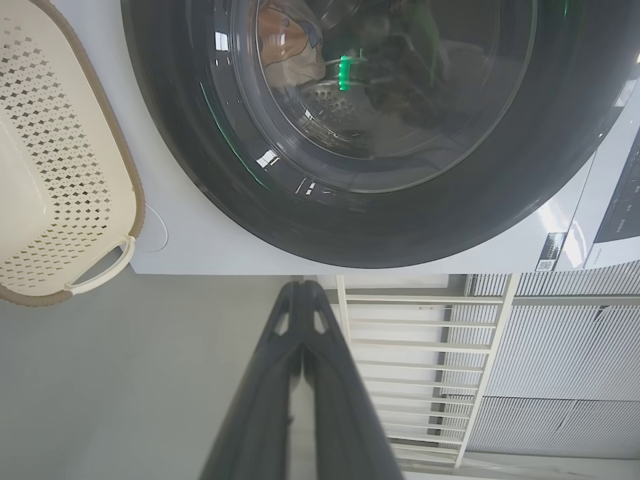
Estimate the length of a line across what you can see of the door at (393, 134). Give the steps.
True size ≈ 43.6 cm
Opposite edges: (161, 134), (605, 134)
Size in the image = 605 - 161 = 444 px
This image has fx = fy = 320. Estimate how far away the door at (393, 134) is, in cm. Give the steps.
Distance from the camera = focal length * true size / size in the image = 320 * 43.6 / 444 = 31.4 cm
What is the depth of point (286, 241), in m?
0.402
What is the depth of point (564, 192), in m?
0.348
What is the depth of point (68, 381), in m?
0.448
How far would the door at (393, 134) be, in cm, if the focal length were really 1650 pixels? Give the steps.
Distance from the camera = focal length * true size / size in the image = 1650 * 43.6 / 444 = 162.0 cm
